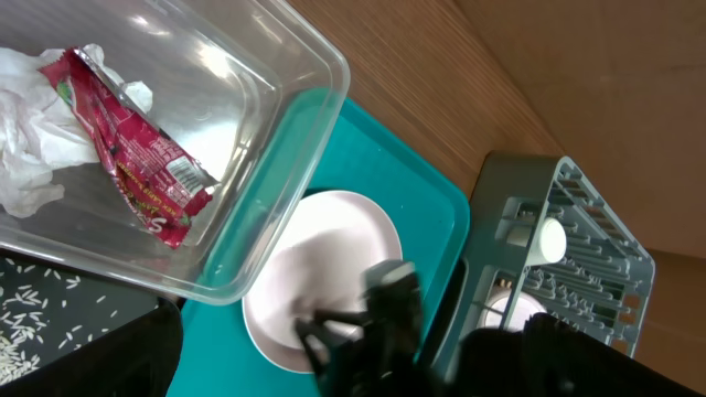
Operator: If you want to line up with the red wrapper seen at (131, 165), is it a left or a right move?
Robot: left
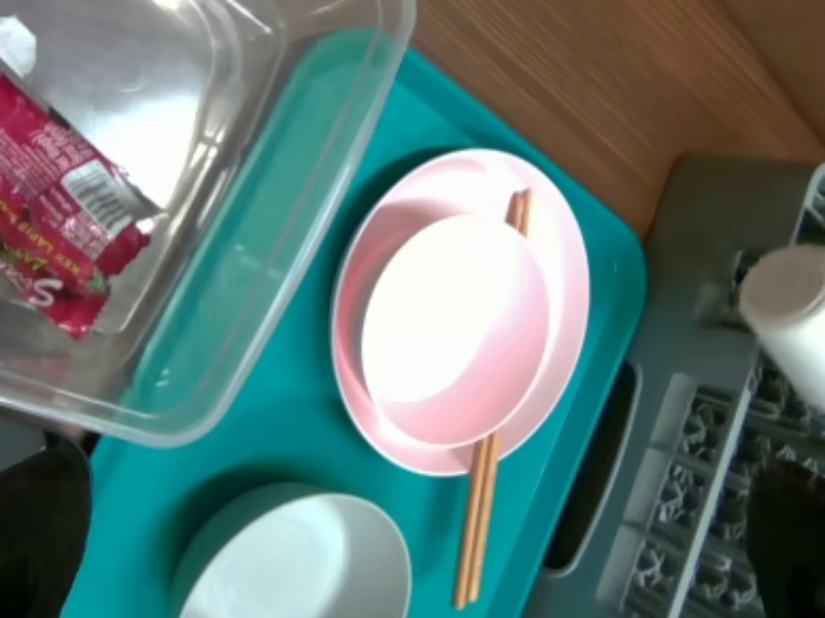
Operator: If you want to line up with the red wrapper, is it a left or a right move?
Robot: left
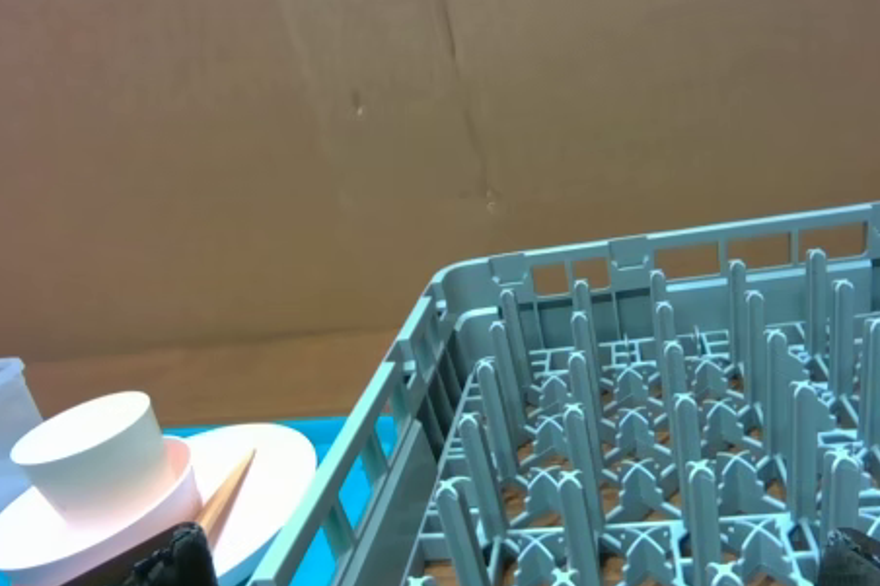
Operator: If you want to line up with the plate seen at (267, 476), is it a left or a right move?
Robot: left
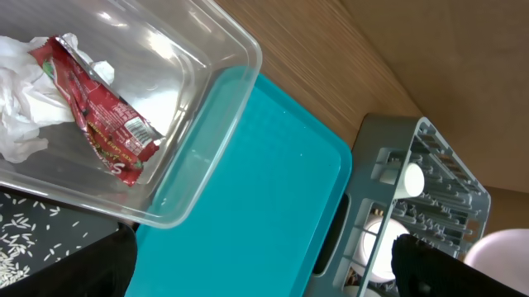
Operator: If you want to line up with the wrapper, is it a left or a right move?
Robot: left
